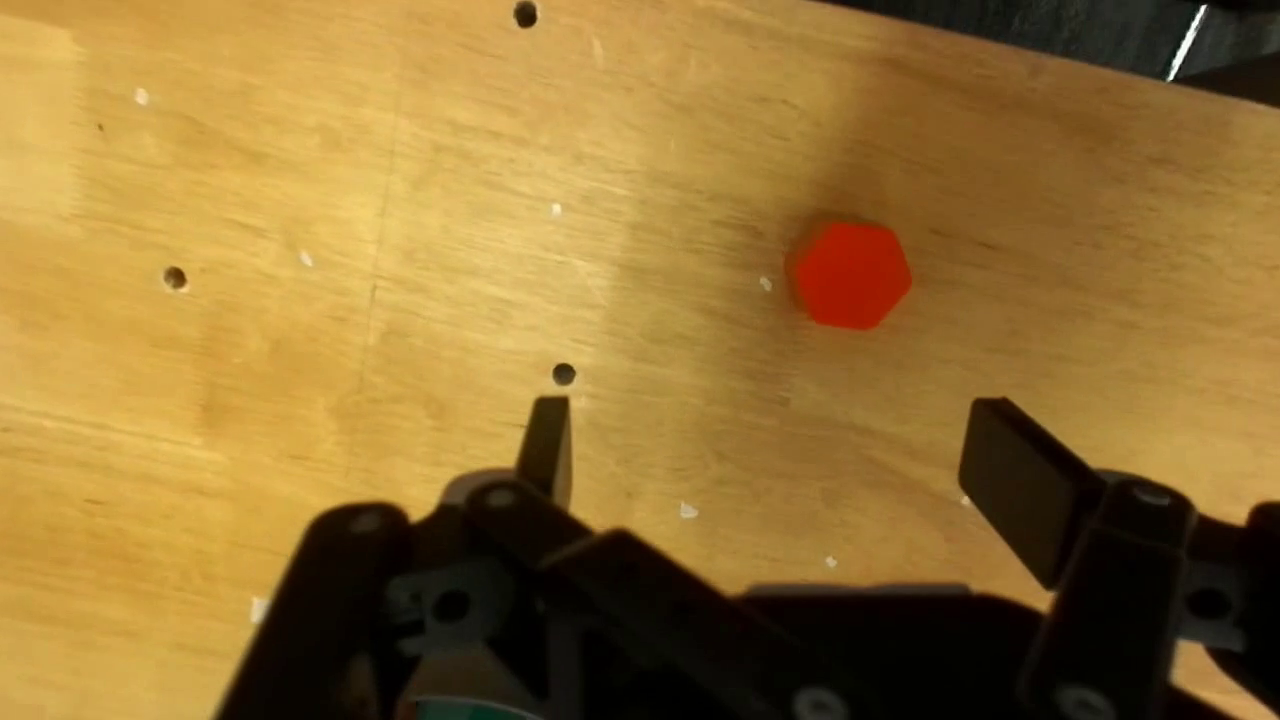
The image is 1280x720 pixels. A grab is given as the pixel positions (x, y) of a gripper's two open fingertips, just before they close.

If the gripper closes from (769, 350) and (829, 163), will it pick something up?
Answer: Yes

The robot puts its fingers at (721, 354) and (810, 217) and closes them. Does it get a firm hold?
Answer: No

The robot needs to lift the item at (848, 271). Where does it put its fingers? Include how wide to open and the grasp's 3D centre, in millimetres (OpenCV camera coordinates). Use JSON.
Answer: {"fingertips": [[794, 338], [886, 197]], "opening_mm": 60, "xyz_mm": [72, -35, 268]}

